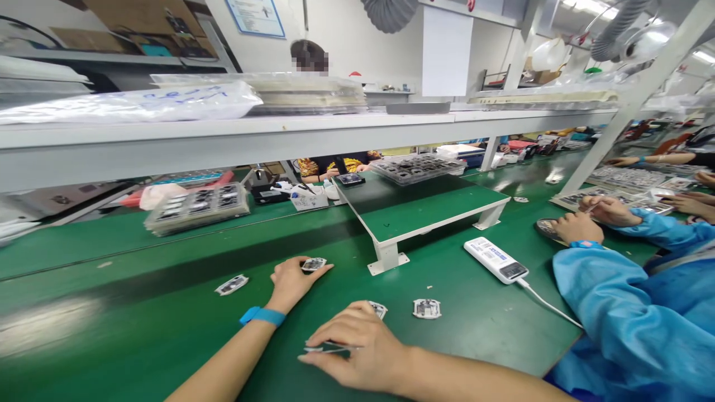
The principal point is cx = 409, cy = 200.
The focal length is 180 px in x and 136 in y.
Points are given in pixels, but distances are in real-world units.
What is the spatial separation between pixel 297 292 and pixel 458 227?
445mm

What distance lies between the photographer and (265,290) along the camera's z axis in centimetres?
40.5

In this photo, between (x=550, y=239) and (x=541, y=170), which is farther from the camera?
(x=541, y=170)

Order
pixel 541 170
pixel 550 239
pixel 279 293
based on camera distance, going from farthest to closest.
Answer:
pixel 541 170
pixel 550 239
pixel 279 293

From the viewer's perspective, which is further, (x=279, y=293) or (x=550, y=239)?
(x=550, y=239)

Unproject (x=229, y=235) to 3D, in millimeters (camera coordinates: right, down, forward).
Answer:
(-587, 152, 579)

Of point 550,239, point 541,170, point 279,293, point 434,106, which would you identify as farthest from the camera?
point 541,170

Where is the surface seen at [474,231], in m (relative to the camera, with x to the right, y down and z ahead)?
(0.209, 0.131, 0.567)

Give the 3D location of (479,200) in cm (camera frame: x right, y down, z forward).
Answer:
(19.6, -0.2, 48.9)

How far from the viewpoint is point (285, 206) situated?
2.411 feet

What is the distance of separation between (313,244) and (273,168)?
2959 mm

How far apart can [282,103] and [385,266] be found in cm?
46.5

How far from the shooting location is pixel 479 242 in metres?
0.472

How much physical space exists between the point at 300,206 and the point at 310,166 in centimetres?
51.2

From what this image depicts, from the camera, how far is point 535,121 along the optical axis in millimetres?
401

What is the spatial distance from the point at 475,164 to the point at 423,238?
0.852 metres

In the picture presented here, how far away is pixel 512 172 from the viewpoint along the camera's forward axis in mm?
1329

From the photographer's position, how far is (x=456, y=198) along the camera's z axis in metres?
0.495

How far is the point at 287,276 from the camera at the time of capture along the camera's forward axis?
363 millimetres

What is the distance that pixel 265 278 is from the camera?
1.386ft

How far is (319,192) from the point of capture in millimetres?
660

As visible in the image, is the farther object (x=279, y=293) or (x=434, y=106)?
(x=279, y=293)

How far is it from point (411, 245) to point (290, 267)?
286 mm
